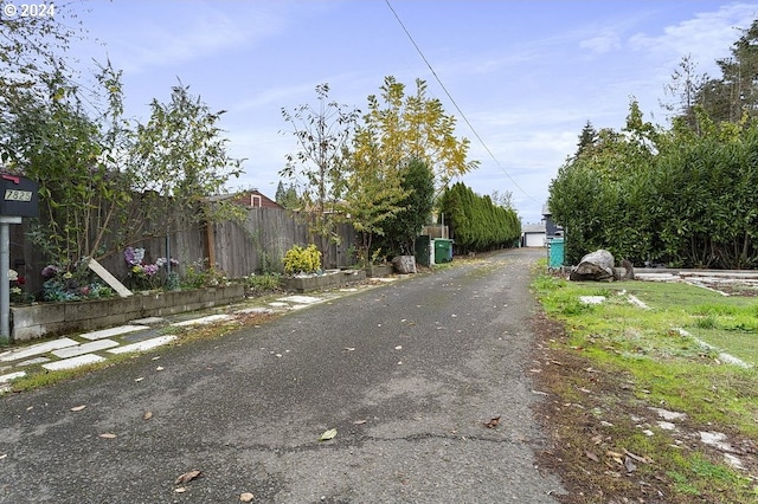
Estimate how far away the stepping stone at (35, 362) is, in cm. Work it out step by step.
Opposite edges: (15, 365), (49, 358)
Physical span ≈ 31.8 cm
Span in the image = sqrt((49 - 15)^2 + (365 - 358)^2) = 35 px
Focal length ≈ 420 px
Distance from the camera = focal length * physical span / span in the image = 420 * 31.8 / 35 = 381.6 cm
